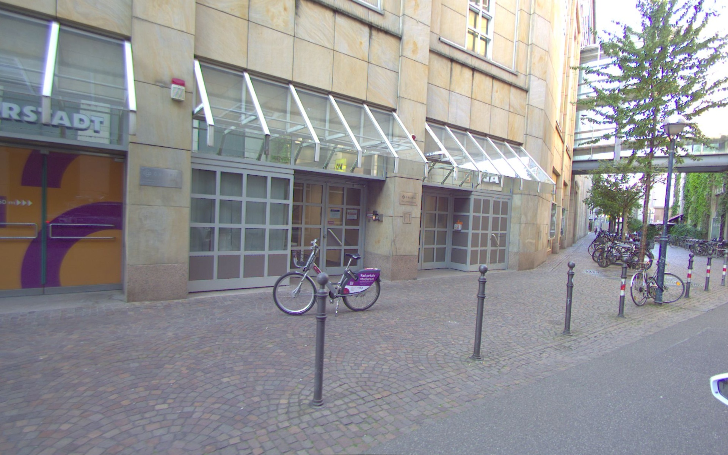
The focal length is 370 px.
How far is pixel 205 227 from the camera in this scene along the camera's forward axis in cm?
680

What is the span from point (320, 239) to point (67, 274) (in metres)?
4.76

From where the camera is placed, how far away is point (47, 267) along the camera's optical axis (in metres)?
5.97

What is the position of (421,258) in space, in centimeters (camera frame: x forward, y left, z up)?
(1239, -182, -89)

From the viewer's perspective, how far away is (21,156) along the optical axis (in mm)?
5713

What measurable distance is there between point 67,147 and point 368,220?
604 centimetres

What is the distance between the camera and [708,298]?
8.96 meters

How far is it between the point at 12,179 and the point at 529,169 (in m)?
11.9

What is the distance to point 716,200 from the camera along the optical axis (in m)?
30.0

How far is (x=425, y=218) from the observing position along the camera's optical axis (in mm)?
12213

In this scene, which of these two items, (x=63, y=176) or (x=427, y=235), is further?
(x=427, y=235)

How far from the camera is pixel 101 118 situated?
4.66 m

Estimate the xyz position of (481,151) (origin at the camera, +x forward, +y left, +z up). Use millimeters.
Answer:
(10922, -3362, 2222)

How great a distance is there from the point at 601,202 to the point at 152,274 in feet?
106

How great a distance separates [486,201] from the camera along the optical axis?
11.4 metres

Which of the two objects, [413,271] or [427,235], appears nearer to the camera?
[413,271]

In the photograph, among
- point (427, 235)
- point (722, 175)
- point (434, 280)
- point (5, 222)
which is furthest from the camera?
point (722, 175)

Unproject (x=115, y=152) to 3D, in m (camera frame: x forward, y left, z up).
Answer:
(6.36, 4.28, 1.28)

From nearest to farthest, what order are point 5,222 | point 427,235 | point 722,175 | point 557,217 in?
point 5,222, point 427,235, point 557,217, point 722,175

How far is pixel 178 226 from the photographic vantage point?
6.10m

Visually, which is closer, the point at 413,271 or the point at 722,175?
the point at 413,271

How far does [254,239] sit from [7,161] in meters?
3.84

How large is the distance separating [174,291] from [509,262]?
32.2 ft
